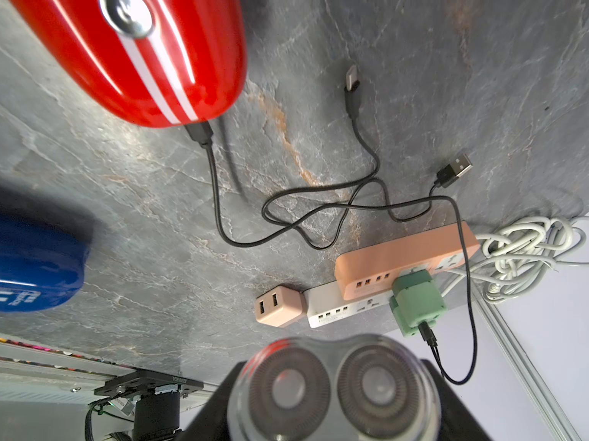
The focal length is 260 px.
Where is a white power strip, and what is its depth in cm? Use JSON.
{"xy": [330, 309], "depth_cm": 30.6}
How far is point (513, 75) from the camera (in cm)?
16.1
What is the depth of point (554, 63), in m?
0.163
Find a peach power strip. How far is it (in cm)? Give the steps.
Position in the image: (368, 269)
Edge pixels: (336, 279), (460, 245)
Apparent span = sqrt((460 - 336)^2 + (279 - 245)^2) = 129 px
Real span ≈ 13.9 cm
Depth = focal length * real span / apparent span = 260 * 13.9 / 129 = 28.0 cm
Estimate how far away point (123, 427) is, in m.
0.481
